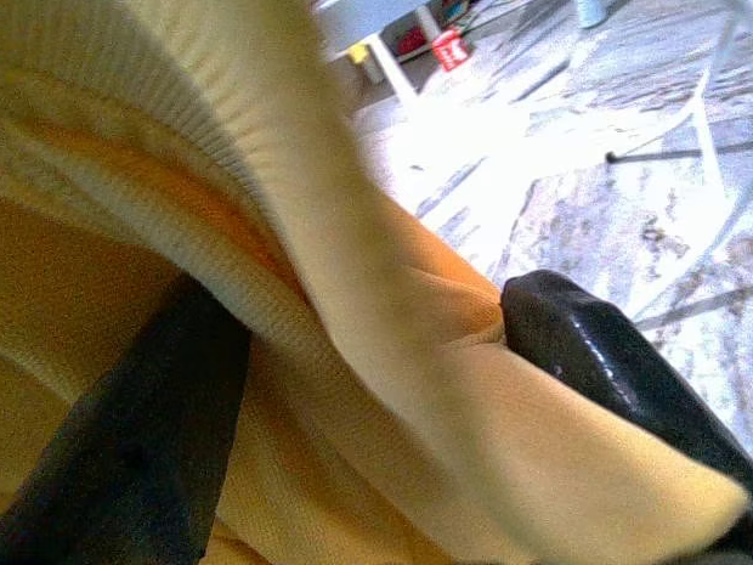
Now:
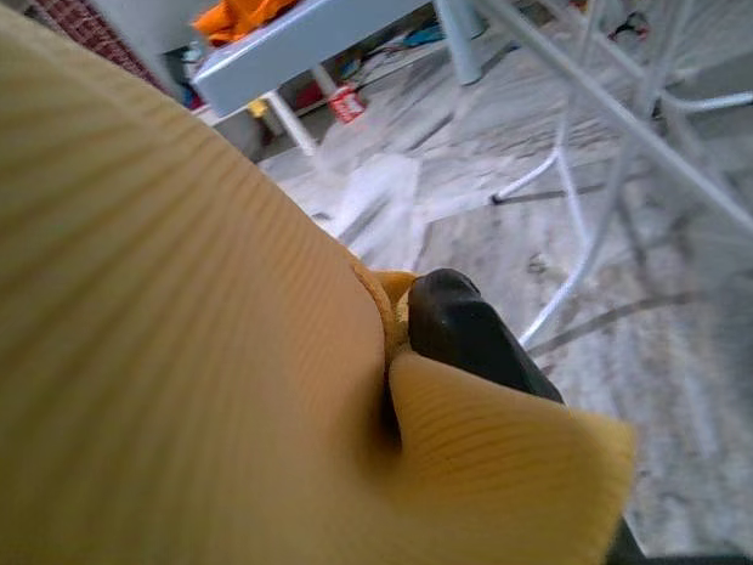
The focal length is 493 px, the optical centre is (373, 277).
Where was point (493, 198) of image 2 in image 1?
[609, 156]
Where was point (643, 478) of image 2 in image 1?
out of view
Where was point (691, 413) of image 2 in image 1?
out of view
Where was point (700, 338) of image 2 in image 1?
out of view
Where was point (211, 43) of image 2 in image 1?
out of view
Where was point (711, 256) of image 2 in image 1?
out of view
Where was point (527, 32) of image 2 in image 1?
out of view
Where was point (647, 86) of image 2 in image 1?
out of view
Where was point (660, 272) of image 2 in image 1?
out of view
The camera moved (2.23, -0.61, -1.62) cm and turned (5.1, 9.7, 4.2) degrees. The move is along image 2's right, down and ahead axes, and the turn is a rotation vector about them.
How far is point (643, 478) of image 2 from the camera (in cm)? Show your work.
In image 1: out of view, so can't triangulate
Depth ≈ 69.4 cm
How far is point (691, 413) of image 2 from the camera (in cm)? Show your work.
In image 1: out of view, so can't triangulate
Depth ≈ 71.5 cm
